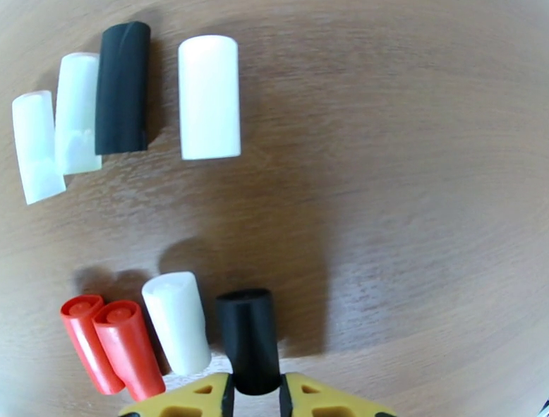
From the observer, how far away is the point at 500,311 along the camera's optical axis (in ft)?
0.335

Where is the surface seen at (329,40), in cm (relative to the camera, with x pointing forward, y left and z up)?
(7.7, -1.7, 5.0)

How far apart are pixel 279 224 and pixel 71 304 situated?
0.082 meters

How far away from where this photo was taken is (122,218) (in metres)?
0.086

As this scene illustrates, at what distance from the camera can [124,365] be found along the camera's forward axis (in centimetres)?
8.1

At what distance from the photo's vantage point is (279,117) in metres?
0.081

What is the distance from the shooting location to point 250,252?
0.090 metres

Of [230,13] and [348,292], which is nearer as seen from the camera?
[230,13]

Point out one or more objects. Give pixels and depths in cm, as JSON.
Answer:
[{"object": "black pen cap", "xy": [247, 339], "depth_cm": 8.2}, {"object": "loose white cap", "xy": [177, 322], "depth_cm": 8.0}]

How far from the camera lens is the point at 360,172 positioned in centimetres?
8.6

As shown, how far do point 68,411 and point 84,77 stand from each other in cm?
17.6

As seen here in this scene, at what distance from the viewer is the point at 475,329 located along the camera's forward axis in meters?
0.103

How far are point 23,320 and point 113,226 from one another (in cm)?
8.3

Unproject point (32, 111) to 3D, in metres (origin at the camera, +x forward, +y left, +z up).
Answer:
(0.065, 0.076, 0.033)

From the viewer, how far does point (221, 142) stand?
71 mm

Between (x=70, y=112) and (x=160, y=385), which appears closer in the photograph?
(x=70, y=112)

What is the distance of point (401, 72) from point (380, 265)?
0.208ft
